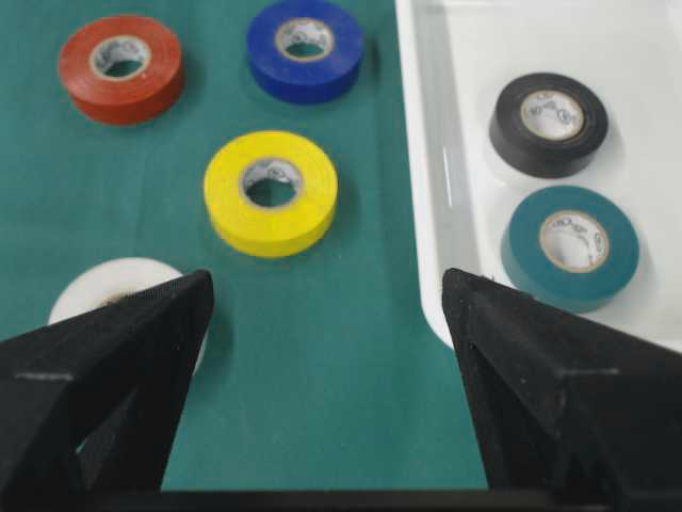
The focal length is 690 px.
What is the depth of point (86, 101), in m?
0.41
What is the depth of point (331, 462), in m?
0.33
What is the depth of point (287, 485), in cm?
32.8
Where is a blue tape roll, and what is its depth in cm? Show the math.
Pixel: (313, 79)
Endpoints: (248, 51), (362, 51)
Span in the image = 362 − 248 = 114 px
Real span ≈ 7.1 cm
Depth = focal length × real span ÷ span in the image = 690 × 7.1 ÷ 114 = 43.0 cm
